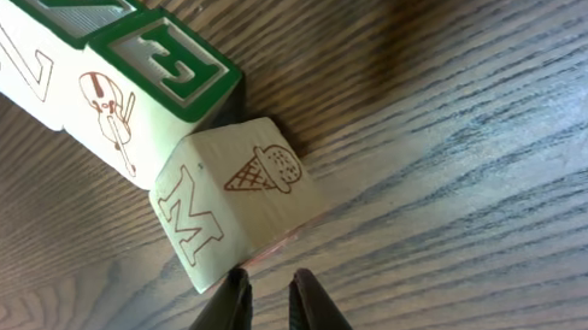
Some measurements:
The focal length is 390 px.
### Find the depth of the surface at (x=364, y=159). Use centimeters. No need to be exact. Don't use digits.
Eleven centimetres

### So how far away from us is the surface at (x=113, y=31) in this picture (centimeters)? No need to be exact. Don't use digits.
Eight centimetres

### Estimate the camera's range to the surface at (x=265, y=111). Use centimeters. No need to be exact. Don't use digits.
Eleven centimetres

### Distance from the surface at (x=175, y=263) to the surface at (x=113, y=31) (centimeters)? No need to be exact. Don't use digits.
Twelve centimetres

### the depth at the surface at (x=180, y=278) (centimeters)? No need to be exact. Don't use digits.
Eighteen centimetres

